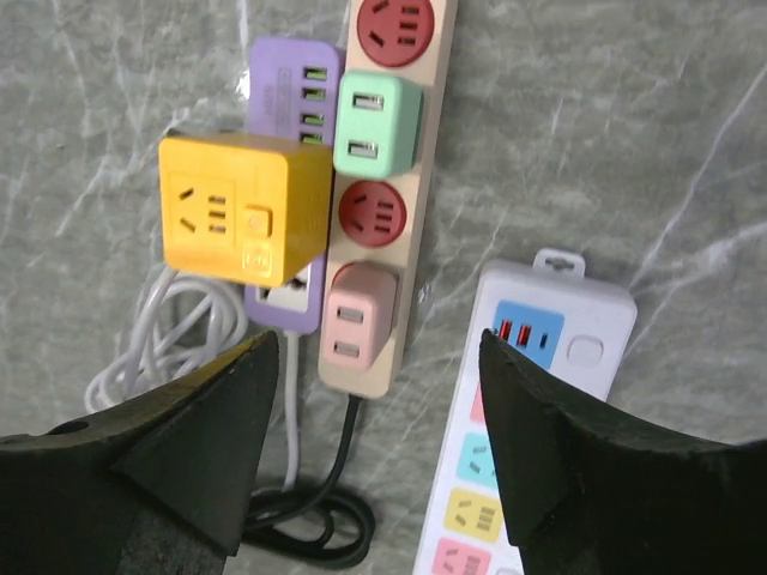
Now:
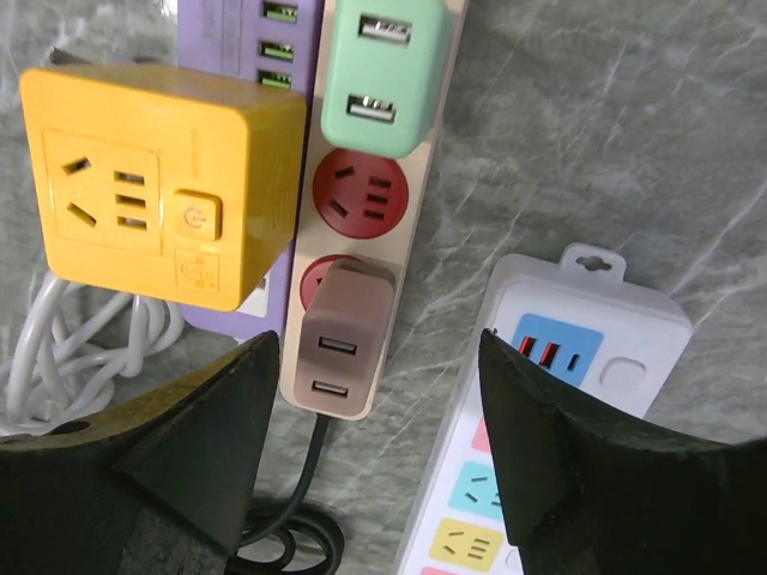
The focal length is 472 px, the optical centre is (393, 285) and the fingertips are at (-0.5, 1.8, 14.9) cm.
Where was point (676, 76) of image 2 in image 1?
[604, 117]
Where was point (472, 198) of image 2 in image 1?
[461, 217]
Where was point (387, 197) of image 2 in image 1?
[391, 215]
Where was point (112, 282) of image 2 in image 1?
[202, 269]
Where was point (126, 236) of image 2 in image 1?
[213, 237]
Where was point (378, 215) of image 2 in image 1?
[385, 229]
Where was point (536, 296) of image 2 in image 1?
[512, 290]
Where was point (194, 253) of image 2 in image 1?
[254, 246]
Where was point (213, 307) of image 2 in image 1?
[266, 283]
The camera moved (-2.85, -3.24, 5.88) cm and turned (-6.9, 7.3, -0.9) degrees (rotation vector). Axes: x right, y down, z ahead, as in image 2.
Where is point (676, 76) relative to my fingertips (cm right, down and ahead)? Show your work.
Match in image 1: (604, 117)
Lens distortion: small
Corrected for the turn = (604, 117) rotated by (6.9, -7.3, 0.9) degrees = (547, 63)
Parallax in x = 547 - 676 = -129 px
Pixels from centre = 547 - 393 = 154 px
Depth = (focal length * move right - pixels from centre * move ahead) / parallax = (472 * (-2.85) - 154 * 5.88) / (-129) = (-1345.2 - 905.52) / (-129) = -2250.72 / (-129) = 17.4 cm
Right of the camera ~ 10.6 cm
Down from the camera ~ -7.9 cm
From the fingertips = (right, down, depth) - fingertips = (10.6, -7.9, 17.4) - (-0.5, 1.8, 14.9) = (11.1, -9.7, 2.5) cm
Between the fingers? no
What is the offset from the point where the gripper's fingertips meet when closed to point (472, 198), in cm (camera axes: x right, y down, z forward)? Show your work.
Match in image 1: (461, 217)
Lens distortion: small
Corrected for the turn = (461, 217) rotated by (6.9, -7.3, 0.9) degrees = (403, 159)
Parallax in x = 403 - 472 = -69 px
Pixels from centre = 403 - 393 = 10 px
Depth = (focal length * move right - pixels from centre * move ahead) / parallax = (472 * (-2.85) - 10 * 5.88) / (-69) = (-1345.2 - 58.8) / (-69) = -1404 / (-69) = 20.3 cm
Right of the camera = (x - centre x) * depth / focal length = (472 - 393) * 20.3 / 472 = 3.4 cm
Down from the camera = (y - centre y) * depth / focal length = (198 - 285) * 20.3 / 472 = -3.7 cm
From the fingertips = (right, down, depth) - fingertips = (3.4, -3.7, 20.3) - (-0.5, 1.8, 14.9) = (3.9, -5.5, 5.4) cm
Between the fingers? no
